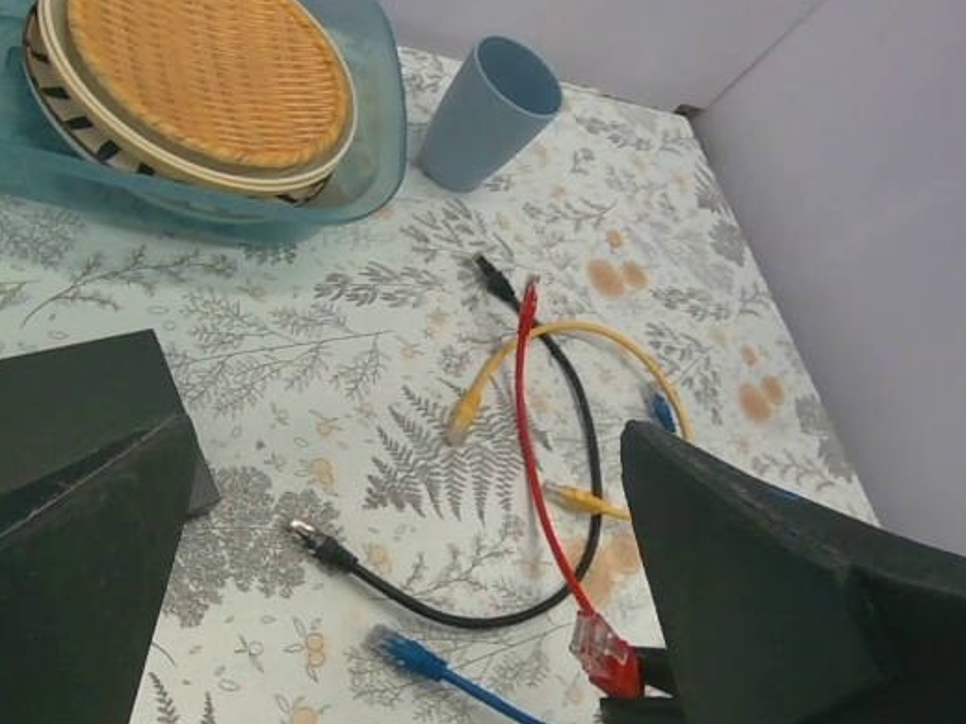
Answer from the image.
Which direction and how far sideways to align the fingertips with the red plug seen at <606, 658>, in cm?
Roughly 5.4 cm right.
